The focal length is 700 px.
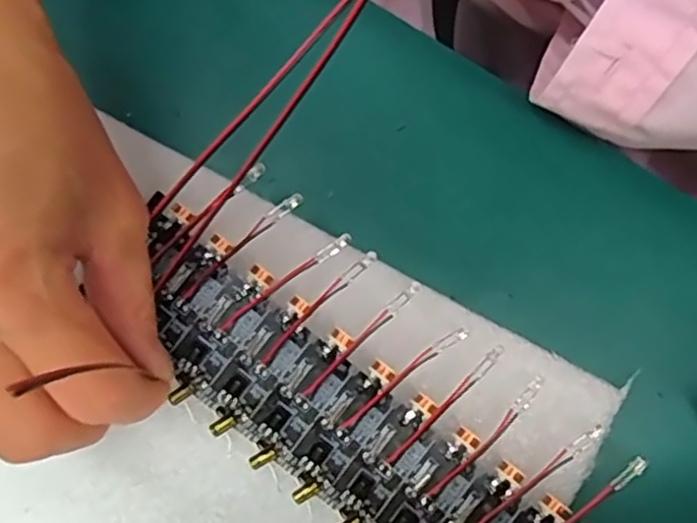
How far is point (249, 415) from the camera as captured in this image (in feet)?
0.692

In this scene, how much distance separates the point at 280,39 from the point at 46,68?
0.095 metres

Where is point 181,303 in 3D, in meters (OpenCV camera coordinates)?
(-0.051, 0.013, 0.217)

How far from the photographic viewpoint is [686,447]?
0.714 feet

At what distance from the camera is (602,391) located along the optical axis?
21.2 centimetres

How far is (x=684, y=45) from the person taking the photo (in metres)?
0.191

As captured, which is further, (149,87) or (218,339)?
(149,87)

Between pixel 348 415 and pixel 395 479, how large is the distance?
2.3 centimetres

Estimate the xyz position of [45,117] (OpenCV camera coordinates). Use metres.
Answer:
(-0.070, -0.033, 0.166)

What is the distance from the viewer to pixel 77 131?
0.562 ft

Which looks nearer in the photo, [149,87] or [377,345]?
[377,345]

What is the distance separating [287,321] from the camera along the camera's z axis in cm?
21.3

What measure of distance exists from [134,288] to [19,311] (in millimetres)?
39

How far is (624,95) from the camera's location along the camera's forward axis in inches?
8.13

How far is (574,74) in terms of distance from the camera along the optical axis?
20.8 centimetres

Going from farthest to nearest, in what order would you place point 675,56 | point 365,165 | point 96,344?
point 365,165
point 675,56
point 96,344

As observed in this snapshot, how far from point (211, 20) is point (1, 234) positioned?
0.132 meters

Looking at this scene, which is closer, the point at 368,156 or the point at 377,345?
the point at 377,345

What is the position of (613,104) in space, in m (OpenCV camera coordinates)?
(0.081, -0.048, 0.210)

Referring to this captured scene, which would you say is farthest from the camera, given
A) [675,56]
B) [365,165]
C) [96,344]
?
[365,165]

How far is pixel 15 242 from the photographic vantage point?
0.151 meters

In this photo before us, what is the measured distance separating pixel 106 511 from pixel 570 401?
14.3cm

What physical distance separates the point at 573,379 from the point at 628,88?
0.293 feet
